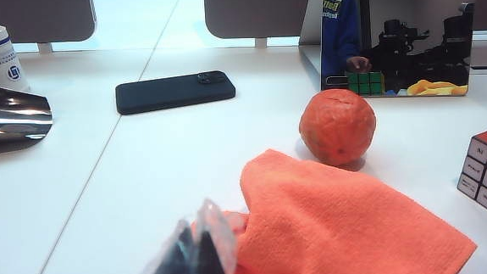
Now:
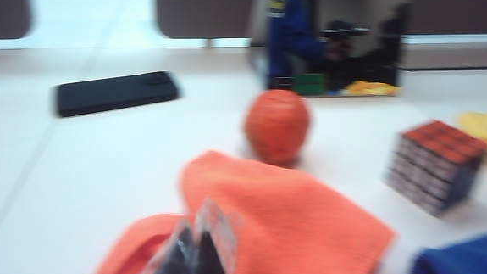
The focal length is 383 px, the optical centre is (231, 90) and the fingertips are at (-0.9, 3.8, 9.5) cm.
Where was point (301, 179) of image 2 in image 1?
[367, 182]
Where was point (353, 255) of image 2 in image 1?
[429, 265]
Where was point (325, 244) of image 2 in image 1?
[398, 252]
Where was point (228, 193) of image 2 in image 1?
[291, 194]
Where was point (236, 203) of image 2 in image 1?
[300, 204]
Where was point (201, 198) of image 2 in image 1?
[263, 198]
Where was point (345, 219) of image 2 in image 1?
[418, 226]
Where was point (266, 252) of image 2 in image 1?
[333, 256]
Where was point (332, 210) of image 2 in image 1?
[404, 216]
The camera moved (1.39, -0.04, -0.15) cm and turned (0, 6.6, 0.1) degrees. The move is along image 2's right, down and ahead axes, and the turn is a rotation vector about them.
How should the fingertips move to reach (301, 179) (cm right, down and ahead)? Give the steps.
Match in image 1: (367, 182)
Lens distortion: small
With the camera's turn undone = (367, 182) rotated by (0, -6.6, -0.1) degrees = (319, 179)
Disparity in x = 319 - 301 = 18 px
Pixels from centre = 319 - 231 = 88 px
Depth = (focal length * move right - pixels from centre * move ahead) / disparity = (383 * 1.39 - 88 * (-0.15)) / 18 = (532.37 - (-13.2)) / 18 = 545.57 / 18 = 30.3 cm
Right of the camera = (x - centre x) * depth / focal length = (301 - 231) * 30.3 / 383 = 5.5 cm
Down from the camera = (y - centre y) * depth / focal length = (179 - 90) * 30.3 / 383 = 7.0 cm
Offset = (right, down, depth) - fingertips = (5.5, 7.0, 30.3) - (-0.9, 3.8, 9.5) = (6.4, 3.2, 20.8) cm
If I closed now, would that point be between the fingertips? no
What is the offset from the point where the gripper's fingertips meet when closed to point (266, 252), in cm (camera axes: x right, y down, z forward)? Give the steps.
Match in image 1: (333, 256)
Lens distortion: small
With the camera's turn undone = (333, 256) rotated by (0, -6.6, -0.1) degrees = (287, 252)
Disparity in x = 287 - 266 = 21 px
Pixels from centre = 287 - 231 = 56 px
Depth = (focal length * move right - pixels from centre * move ahead) / disparity = (383 * 1.39 - 56 * (-0.15)) / 21 = (532.37 - (-8.4)) / 21 = 540.77 / 21 = 25.8 cm
Right of the camera: about 2.3 cm
Down from the camera: about 10.7 cm
Offset = (right, down, depth) - fingertips = (2.3, 10.7, 25.8) - (-0.9, 3.8, 9.5) = (3.2, 6.9, 16.3) cm
If I closed now, would that point be between the fingertips? no
